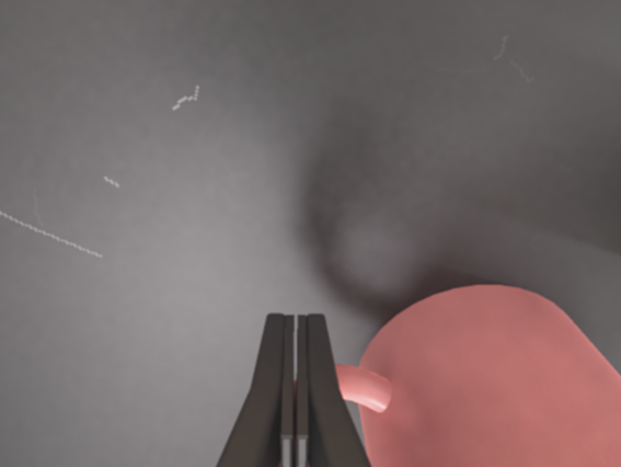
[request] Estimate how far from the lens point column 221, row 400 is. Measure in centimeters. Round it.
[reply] 18 centimeters
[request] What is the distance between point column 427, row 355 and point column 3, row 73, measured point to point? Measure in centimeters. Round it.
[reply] 14 centimeters
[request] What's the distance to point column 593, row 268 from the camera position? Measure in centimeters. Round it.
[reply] 16 centimeters
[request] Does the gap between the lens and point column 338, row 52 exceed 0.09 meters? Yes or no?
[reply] yes
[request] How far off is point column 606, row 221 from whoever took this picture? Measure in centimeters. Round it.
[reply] 15 centimeters
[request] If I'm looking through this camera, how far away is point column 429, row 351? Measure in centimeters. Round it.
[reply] 14 centimeters
